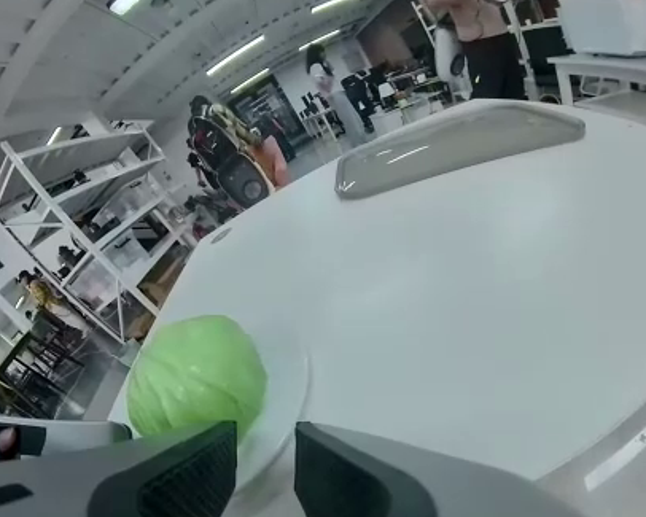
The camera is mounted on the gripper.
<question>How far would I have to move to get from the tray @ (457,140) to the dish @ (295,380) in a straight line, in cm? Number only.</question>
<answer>39.5</answer>
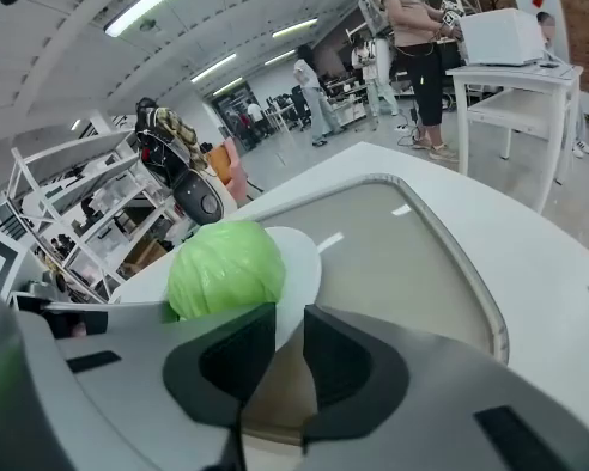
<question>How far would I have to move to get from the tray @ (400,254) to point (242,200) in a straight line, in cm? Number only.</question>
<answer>192.8</answer>
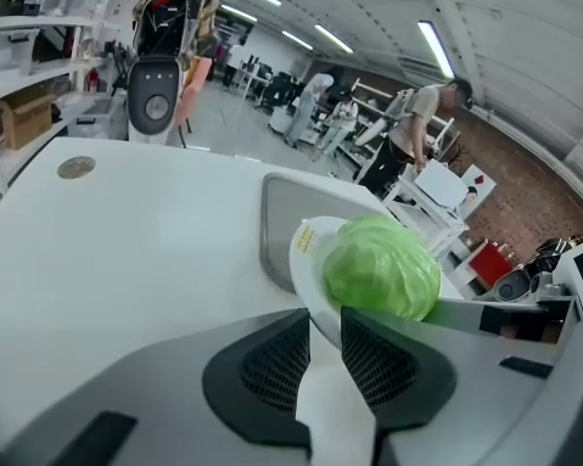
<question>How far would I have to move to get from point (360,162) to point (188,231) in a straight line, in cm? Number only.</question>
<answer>432.4</answer>
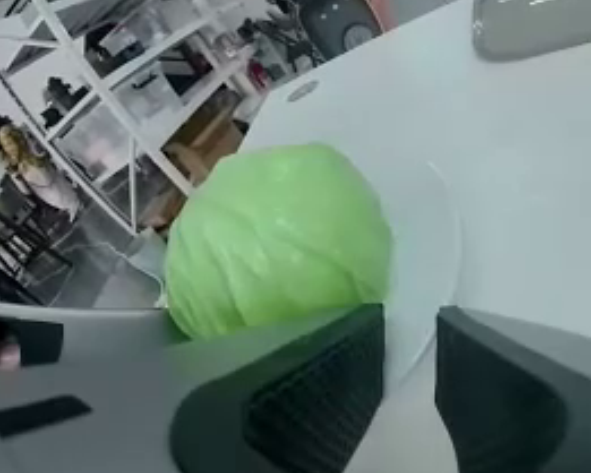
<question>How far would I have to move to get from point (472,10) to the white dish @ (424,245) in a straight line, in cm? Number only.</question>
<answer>39.1</answer>
